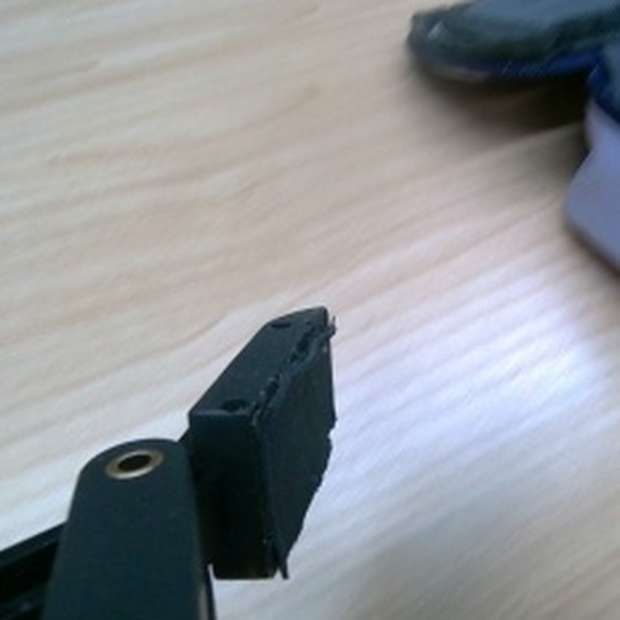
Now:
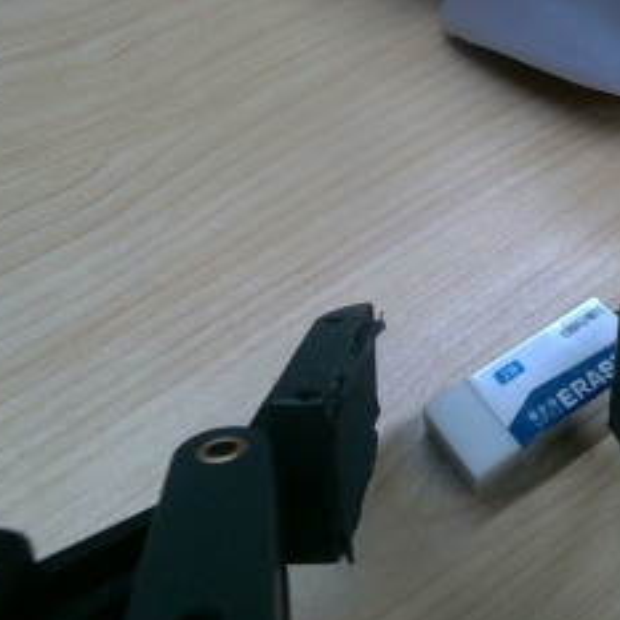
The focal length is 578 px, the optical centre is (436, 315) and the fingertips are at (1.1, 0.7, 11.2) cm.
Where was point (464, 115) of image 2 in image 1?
[577, 322]
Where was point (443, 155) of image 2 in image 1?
[551, 369]
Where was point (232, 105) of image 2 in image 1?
[347, 269]
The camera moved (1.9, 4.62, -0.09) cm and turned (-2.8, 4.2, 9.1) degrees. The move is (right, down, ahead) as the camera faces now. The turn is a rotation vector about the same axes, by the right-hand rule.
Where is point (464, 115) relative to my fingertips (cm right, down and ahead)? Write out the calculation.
Same point in image 1: (577, 322)
Lens distortion: small
Corrected for the turn = (577, 322) rotated by (2.8, -4.2, -9.1) degrees = (530, 275)
Parallax in y = 275 − 115 = 160 px
Pixels from centre = 275 − 315 = -40 px
Depth = (focal length × move down − pixels from centre × move ahead) / parallax = (578 × 4.62 − (-40) × (-0.09)) / 160 = (2670.36 − 3.6) / 160 = 2666.76 / 160 = 16.7 cm
Right of the camera = (x − centre x) × depth / focal length = (464 − 436) × 16.7 / 578 = 0.8 cm
Down from the camera = (y − centre y) × depth / focal length = (115 − 315) × 16.7 / 578 = -5.8 cm
Offset = (right, down, depth) − fingertips = (0.8, -5.8, 16.7) − (1.1, 0.7, 11.2) = (-0.3, -6.5, 5.5) cm
Between the fingers? no
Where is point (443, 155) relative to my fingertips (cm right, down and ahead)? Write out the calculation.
Same point in image 1: (551, 369)
Lens distortion: small
Corrected for the turn = (551, 369) rotated by (2.8, -4.2, -9.1) degrees = (512, 325)
Parallax in y = 325 − 155 = 170 px
Pixels from centre = 325 − 315 = 10 px
Depth = (focal length × move down − pixels from centre × move ahead) / parallax = (578 × 4.62 − 10 × (-0.09)) / 170 = (2670.36 − (-0.9)) / 170 = 2671.26 / 170 = 15.7 cm
Right of the camera = (x − centre x) × depth / focal length = (443 − 436) × 15.7 / 578 = 0.2 cm
Down from the camera = (y − centre y) × depth / focal length = (155 − 315) × 15.7 / 578 = -4.3 cm
Offset = (right, down, depth) − fingertips = (0.2, -4.3, 15.7) − (1.1, 0.7, 11.2) = (-0.9, -5.0, 4.5) cm
Between the fingers? no
